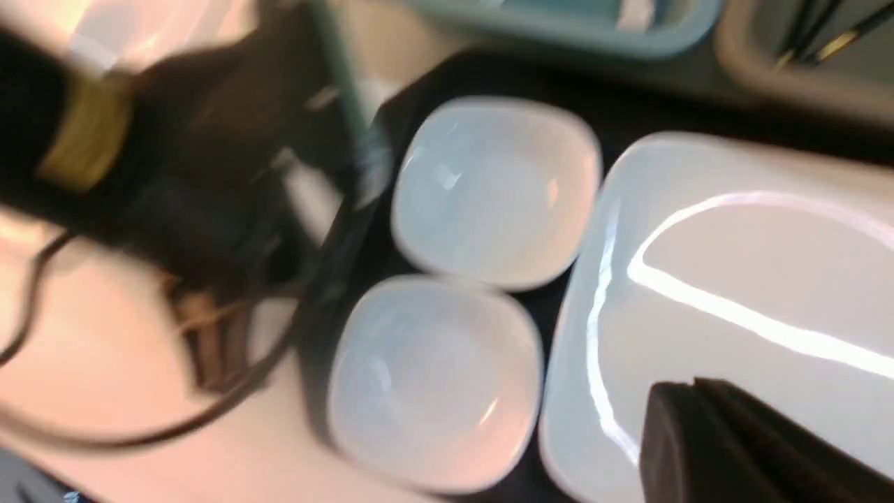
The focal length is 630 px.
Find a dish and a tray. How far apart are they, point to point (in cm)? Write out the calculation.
Dish: at (438, 357), depth ≈ 41.7 cm
Tray: at (628, 112), depth ≈ 42.2 cm
Difference in the image plane ≈ 20.5 cm
Depth difference = 42.2 - 41.7 = 0.5 cm
Total distance = √(difference in the image plane² + depth difference²) = √(20.5² + 0.5²) = 20.5 cm
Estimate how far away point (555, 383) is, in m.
0.394
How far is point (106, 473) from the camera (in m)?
0.452
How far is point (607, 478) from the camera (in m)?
0.376
